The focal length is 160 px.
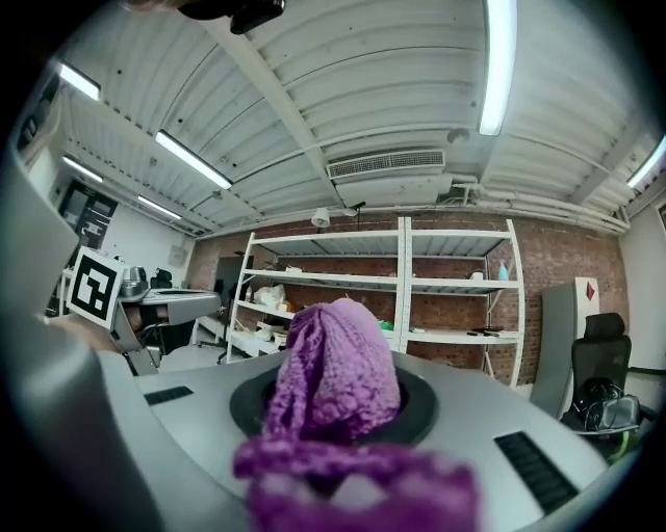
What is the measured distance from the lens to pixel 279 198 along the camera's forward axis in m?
2.62

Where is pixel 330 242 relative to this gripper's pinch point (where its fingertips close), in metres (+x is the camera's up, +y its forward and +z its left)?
(0.339, 1.665, 0.067)

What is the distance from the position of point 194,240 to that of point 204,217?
1.51 meters

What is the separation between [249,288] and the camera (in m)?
1.92

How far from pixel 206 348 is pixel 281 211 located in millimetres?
2906

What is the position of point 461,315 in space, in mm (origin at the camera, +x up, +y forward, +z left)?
(-538, 1449, -1399)

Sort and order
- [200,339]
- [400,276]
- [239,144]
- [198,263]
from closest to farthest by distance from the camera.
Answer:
[400,276] < [239,144] < [200,339] < [198,263]

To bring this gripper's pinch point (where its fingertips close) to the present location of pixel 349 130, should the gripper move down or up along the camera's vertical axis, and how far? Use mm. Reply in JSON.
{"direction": "up", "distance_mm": 1505}

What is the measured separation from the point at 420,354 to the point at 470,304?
0.81 metres

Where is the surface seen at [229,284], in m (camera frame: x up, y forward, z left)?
(-0.281, 2.340, 1.814)

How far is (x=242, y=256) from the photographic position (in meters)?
2.35

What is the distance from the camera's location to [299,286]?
2293 mm

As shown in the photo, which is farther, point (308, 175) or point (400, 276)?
point (308, 175)

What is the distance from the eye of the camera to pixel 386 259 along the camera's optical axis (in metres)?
1.94

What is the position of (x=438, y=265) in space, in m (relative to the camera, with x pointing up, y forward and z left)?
(0.025, 1.685, -1.216)

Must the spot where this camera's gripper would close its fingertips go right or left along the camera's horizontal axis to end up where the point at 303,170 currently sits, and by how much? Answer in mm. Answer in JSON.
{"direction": "left", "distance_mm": 460}

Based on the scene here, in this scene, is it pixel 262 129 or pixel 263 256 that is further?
pixel 263 256

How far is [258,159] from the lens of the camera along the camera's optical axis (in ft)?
5.72

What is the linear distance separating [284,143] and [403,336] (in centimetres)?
232.5

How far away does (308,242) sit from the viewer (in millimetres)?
1796

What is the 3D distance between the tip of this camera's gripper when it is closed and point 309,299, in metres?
2.14

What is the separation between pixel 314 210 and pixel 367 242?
1286 millimetres

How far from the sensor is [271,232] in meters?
2.87

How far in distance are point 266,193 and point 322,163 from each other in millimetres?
1357

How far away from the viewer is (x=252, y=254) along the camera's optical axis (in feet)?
9.37

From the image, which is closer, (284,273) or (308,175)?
(284,273)

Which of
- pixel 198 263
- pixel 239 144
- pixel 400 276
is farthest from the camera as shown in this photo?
pixel 198 263
